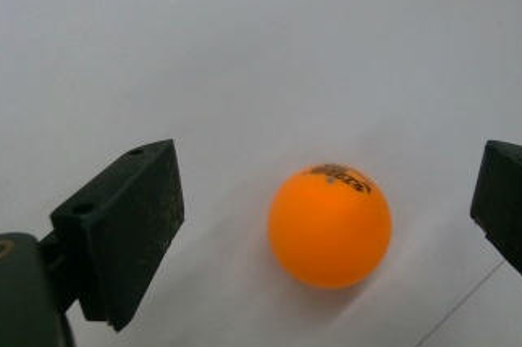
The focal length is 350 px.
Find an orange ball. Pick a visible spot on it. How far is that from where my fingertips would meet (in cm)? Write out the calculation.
Where the fingertips would meet: at (320, 173), depth: about 10.8 cm
Orange ball: at (328, 226), depth: about 9.7 cm
Forward = object depth - fingertip depth = 9.7 - 10.8 = -1.1 cm
Right of the fingertips: about 0.2 cm
Down from the fingertips: about 1.5 cm
Straight-line distance = sqrt(forward^2 + right^2 + down^2) = sqrt((-1.1)^2 + 0.2^2 + 1.5^2) = 1.9 cm
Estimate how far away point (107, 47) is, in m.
0.153
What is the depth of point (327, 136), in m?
0.149
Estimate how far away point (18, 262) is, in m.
0.058
